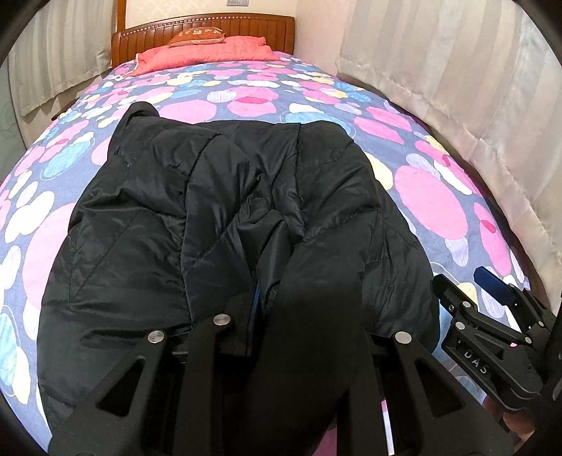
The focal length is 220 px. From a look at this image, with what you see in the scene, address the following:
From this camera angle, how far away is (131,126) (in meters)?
0.186

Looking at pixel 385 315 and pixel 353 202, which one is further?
pixel 353 202

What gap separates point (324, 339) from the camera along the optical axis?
0.070 m

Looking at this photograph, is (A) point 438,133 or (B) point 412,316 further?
(A) point 438,133

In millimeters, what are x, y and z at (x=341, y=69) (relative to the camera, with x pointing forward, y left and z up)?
(773, -278, 726)

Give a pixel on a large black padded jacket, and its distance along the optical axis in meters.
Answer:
[218, 210], 0.165 meters

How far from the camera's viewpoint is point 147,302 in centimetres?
13.0

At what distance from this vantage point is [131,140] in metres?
0.177

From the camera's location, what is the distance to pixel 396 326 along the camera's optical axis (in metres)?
0.121

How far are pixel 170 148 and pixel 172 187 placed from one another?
0.129 feet

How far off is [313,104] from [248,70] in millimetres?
482

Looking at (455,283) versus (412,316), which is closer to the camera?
(412,316)

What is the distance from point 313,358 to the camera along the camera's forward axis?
0.063 metres

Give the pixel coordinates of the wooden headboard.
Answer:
(205, 21)

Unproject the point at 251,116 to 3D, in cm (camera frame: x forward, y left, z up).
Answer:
(40.4, 6.3, 23.1)

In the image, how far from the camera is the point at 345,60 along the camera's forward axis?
0.725 m

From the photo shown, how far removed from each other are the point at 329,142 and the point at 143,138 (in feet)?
0.612

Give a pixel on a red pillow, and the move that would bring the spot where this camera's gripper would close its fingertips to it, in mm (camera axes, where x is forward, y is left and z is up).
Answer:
[207, 52], offset (749, 423, 1035)

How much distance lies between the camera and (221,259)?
0.157m

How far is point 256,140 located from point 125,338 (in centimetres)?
20.2
